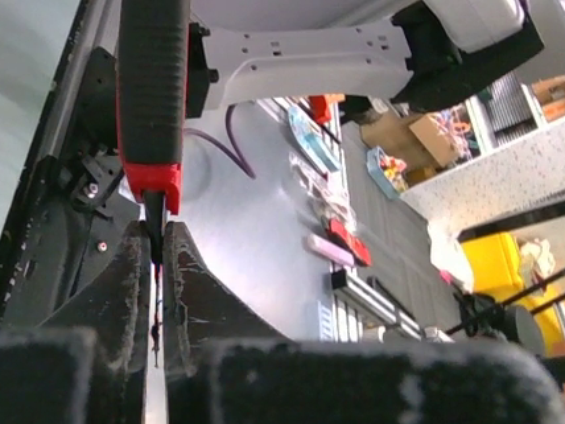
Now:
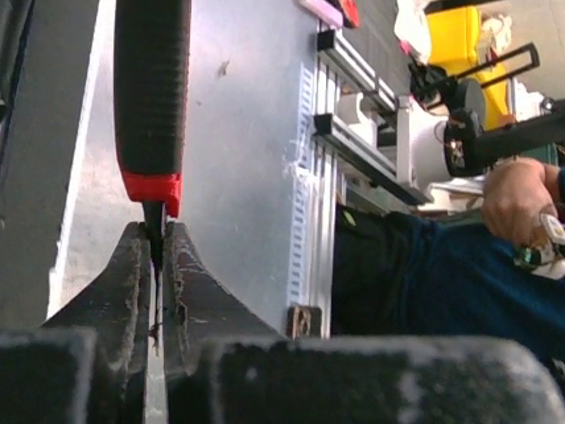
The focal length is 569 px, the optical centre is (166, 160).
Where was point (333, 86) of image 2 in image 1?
[354, 321]
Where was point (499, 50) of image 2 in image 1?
[545, 274]
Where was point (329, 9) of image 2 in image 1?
[339, 252]
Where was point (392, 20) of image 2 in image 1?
[427, 250]
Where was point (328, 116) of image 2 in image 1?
hidden
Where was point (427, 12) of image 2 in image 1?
[461, 241]
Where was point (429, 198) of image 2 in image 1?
out of view
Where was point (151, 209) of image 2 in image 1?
on the gripper
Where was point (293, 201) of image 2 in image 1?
out of view
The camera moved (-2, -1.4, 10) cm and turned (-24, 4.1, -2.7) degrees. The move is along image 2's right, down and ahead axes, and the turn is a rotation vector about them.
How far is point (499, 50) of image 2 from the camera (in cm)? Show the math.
Same point in image 1: (545, 274)
Lens distortion: small
Corrected for the turn = (545, 274) rotated by (24, -4.1, 2.7) degrees = (488, 49)
Shift in x = 488 - 499 = -11 px
Pixels from centre = 488 - 166 = 322 px
Depth = (focal length * move right - pixels from centre * move ahead) / shift = (569 * (-2) - 322 * 10) / (-11) = (-1138 - 3220) / (-11) = -4358 / (-11) = 396.2 cm
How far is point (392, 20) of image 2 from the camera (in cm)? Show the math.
Same point in image 1: (427, 250)
Lens distortion: small
Corrected for the turn = (427, 250) rotated by (24, -4.1, 2.7) degrees = (384, 20)
Shift in x = 384 - 392 = -8 px, too small to triangulate
Depth by eye ≈ 384.4 cm
